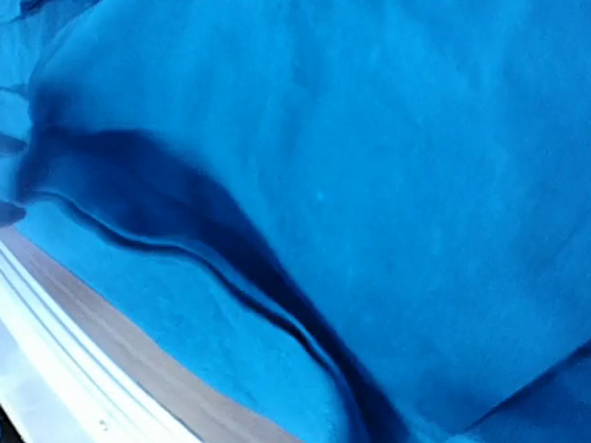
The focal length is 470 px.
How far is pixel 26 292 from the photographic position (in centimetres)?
35.0

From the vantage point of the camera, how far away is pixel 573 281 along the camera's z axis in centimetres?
7.6

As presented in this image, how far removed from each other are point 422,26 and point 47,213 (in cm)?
22.4

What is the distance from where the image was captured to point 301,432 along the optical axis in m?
0.15

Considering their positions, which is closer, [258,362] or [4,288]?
[258,362]

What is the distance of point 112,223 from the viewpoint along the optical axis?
0.15 metres

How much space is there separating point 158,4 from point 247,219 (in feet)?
0.22

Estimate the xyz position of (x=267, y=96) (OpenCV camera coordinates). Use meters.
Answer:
(-0.007, -0.031, 0.113)

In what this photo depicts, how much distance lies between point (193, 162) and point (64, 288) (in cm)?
19.6

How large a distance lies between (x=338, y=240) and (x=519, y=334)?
0.05m

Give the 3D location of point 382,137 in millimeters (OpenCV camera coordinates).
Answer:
(18, -18, 98)

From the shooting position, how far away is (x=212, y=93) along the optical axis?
0.12 metres

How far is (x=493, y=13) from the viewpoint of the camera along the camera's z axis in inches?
2.94

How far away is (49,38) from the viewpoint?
0.651 feet

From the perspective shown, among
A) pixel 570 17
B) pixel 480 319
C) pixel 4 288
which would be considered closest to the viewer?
pixel 570 17

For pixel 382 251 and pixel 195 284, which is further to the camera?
pixel 195 284

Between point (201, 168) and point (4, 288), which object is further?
point (4, 288)

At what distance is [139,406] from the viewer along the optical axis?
0.26 metres

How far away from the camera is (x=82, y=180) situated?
0.511 ft

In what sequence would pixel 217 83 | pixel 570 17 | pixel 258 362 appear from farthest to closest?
pixel 258 362
pixel 217 83
pixel 570 17

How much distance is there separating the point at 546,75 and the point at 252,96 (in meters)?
0.07

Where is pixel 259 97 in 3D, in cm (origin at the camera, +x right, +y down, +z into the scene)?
(-0.9, -3.1, 11.4)

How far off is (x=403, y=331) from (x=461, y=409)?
0.02 m
